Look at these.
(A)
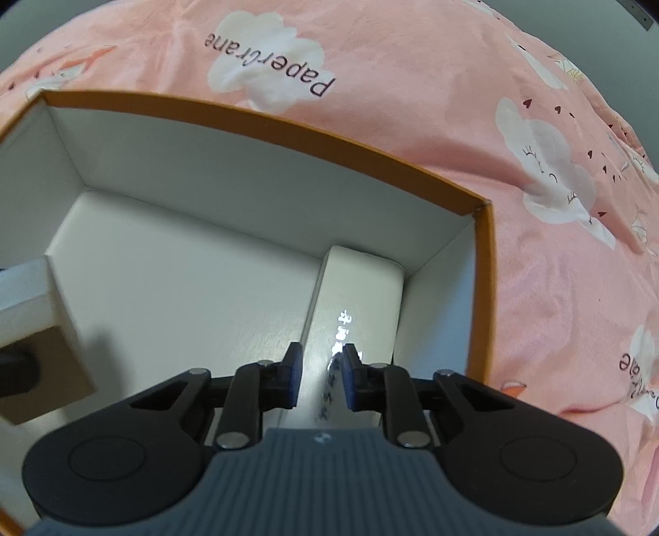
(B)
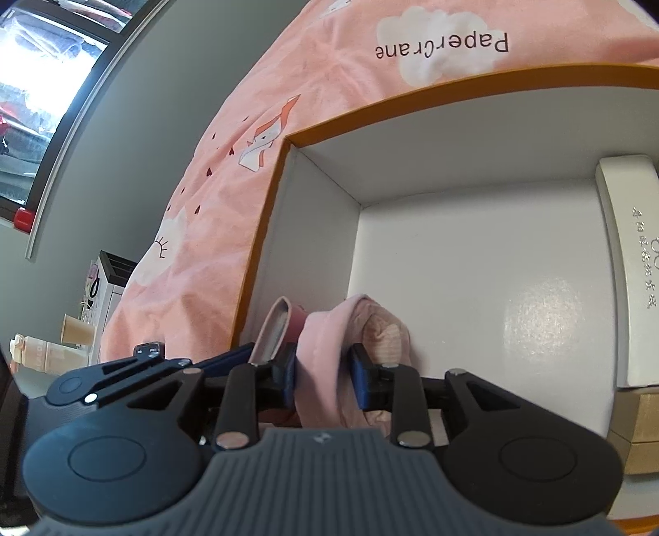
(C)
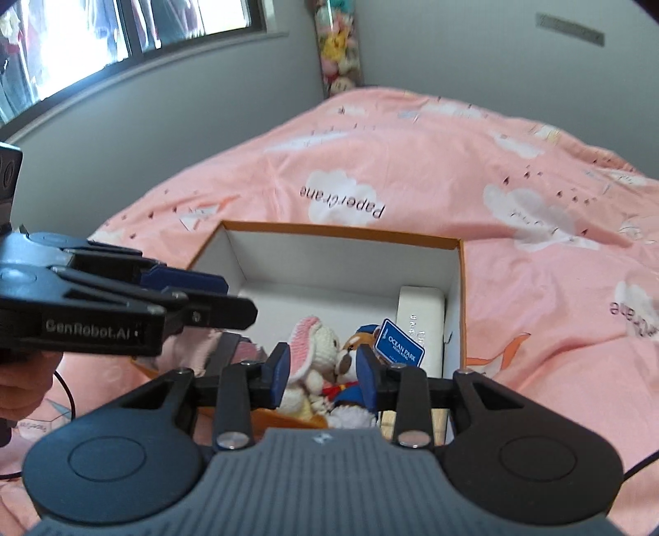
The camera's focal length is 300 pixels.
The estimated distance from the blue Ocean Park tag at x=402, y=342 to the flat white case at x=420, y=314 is 0.062 metres.
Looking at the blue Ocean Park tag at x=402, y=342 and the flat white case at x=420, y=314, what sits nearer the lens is the blue Ocean Park tag.
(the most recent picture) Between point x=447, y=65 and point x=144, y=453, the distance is 2.084 metres.
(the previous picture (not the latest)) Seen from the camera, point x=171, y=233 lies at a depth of 0.440 metres.
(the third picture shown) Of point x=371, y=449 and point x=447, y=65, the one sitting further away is point x=447, y=65.
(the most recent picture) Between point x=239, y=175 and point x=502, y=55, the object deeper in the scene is point x=502, y=55.
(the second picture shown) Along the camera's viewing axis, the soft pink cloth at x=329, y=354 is 0.120 metres out.
